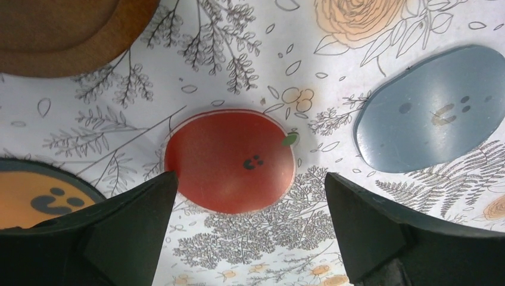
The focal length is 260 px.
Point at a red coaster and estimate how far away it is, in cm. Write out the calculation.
Pixel: (228, 161)
Opposite edges: (164, 159), (295, 163)
Size in the image = √((295 − 164)² + (163 − 159)²) = 131 px
Actual size ≈ 7.8 cm
Distance = focal length × actual size / size in the image = 260 × 7.8 / 131 = 15.5 cm
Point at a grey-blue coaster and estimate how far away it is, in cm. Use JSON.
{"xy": [432, 110], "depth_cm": 14.3}
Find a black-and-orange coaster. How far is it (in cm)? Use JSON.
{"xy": [36, 199], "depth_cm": 15.6}
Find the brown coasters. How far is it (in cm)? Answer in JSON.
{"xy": [59, 30], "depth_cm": 9.2}
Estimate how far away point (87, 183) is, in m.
0.153
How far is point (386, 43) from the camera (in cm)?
11.7
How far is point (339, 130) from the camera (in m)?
0.147
